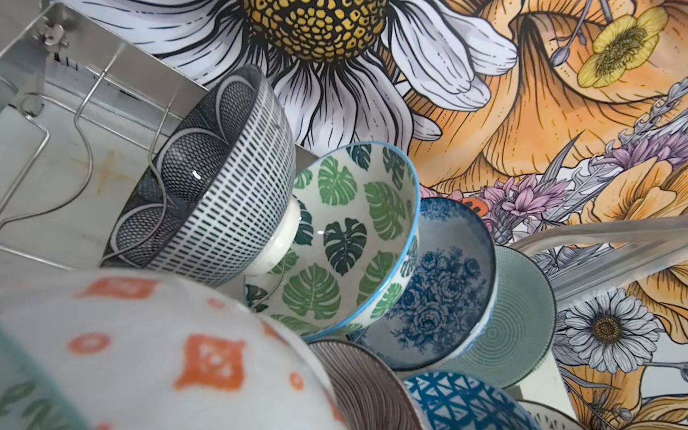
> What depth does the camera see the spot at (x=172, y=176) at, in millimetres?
211
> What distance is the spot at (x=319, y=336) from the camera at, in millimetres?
162
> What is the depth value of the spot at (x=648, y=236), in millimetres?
254
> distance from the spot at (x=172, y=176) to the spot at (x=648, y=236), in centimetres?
32.5
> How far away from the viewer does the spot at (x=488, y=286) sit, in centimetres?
21.0
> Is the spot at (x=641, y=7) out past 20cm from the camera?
Yes
